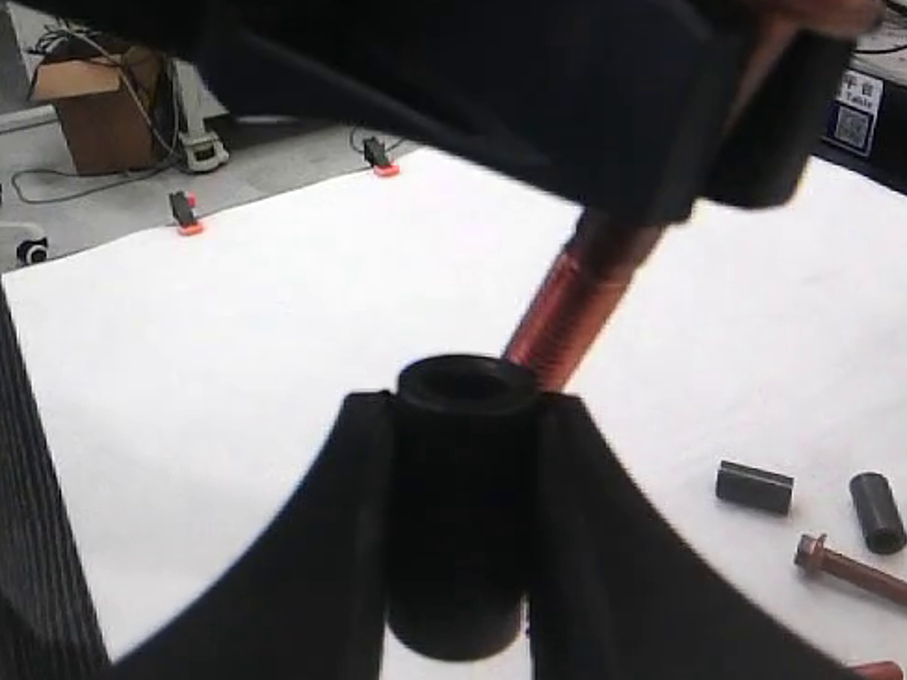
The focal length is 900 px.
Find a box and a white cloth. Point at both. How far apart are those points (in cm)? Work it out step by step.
Box: pixel (110, 138), depth ≈ 255.6 cm
White cloth: pixel (813, 339), depth ≈ 55.1 cm
Difference across the image ≈ 123.7 cm
Depth difference = 255.6 − 55.1 = 200.5 cm
Straight-line distance = √(difference across the image² + depth difference²) = √(123.7² + 200.5²) = 235.6 cm
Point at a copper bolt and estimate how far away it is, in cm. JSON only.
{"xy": [816, 560], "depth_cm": 40.0}
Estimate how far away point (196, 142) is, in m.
2.58
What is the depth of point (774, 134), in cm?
13.0
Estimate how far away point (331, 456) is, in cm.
10.4
